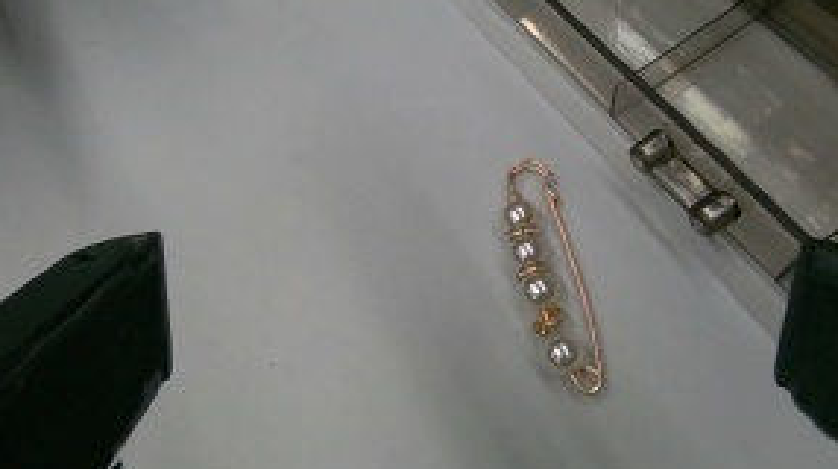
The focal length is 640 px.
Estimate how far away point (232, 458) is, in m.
0.188
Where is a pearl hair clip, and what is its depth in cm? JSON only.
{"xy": [564, 356], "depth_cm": 17.7}
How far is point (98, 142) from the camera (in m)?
0.253
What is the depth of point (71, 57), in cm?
27.7
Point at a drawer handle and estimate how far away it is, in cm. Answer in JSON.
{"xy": [710, 209], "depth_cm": 17.7}
